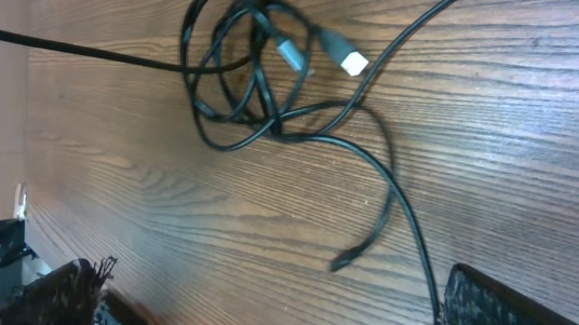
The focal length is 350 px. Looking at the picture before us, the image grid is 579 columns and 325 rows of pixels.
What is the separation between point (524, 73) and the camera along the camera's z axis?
198mm

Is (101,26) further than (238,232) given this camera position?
Yes

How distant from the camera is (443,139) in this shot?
8.91 inches

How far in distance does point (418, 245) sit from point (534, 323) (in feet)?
0.580

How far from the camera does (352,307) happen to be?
27.3 centimetres

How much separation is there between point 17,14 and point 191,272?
704 millimetres

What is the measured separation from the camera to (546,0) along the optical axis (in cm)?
19.1

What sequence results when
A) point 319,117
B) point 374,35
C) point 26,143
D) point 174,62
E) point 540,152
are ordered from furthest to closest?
point 26,143 > point 174,62 > point 319,117 > point 374,35 > point 540,152

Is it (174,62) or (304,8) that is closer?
(304,8)

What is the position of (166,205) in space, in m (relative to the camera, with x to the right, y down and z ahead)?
(-0.148, 0.052, 0.419)

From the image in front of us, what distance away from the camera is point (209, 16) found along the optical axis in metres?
0.357

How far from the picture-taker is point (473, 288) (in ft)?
0.280

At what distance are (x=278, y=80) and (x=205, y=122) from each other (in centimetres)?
10.5

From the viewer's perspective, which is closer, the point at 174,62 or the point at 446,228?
the point at 446,228

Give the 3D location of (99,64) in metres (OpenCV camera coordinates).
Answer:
(-0.286, -0.148, 0.512)

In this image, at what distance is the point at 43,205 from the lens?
2.263 ft

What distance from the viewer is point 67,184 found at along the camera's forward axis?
0.606m

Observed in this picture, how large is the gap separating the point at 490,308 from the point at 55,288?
9.5 centimetres

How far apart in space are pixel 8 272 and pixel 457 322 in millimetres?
4205

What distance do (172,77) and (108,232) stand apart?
0.886 feet

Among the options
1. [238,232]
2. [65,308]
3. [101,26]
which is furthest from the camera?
[101,26]

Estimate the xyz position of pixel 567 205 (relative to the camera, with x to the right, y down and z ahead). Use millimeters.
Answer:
(148, 23, 191)

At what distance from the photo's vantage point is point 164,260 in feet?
1.401
